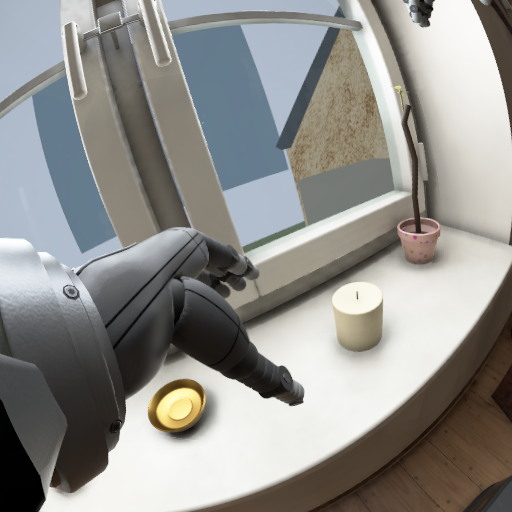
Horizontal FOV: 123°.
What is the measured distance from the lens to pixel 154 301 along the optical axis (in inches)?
2.42

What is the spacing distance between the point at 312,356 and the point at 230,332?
26.6 cm

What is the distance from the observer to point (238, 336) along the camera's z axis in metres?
0.084

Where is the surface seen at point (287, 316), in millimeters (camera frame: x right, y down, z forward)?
(54, 105, 402)

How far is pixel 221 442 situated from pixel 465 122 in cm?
71.0

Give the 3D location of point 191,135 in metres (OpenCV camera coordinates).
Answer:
(-0.084, -0.157, 0.277)

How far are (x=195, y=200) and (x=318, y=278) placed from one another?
27.5 centimetres

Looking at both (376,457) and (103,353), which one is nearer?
(103,353)

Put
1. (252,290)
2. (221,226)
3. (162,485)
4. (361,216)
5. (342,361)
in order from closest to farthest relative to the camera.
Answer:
1. (162,485)
2. (342,361)
3. (221,226)
4. (252,290)
5. (361,216)

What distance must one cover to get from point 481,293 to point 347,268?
0.907 feet

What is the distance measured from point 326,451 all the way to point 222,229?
0.303 m

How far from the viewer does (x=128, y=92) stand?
0.819 ft

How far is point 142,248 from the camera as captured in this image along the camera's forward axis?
0.078 m

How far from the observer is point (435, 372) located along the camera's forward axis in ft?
0.679

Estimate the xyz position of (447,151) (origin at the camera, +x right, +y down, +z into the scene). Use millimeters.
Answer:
(449, -245, 396)

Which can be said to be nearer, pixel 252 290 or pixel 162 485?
pixel 162 485

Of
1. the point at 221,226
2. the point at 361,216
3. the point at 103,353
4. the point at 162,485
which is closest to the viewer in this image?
the point at 103,353

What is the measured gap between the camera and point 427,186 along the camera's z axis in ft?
1.636

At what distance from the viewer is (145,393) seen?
31.2 centimetres

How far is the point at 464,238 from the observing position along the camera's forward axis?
0.408 m

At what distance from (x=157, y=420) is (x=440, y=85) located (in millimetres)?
810

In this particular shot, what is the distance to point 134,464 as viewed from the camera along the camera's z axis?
0.193 meters

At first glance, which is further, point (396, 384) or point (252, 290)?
point (252, 290)
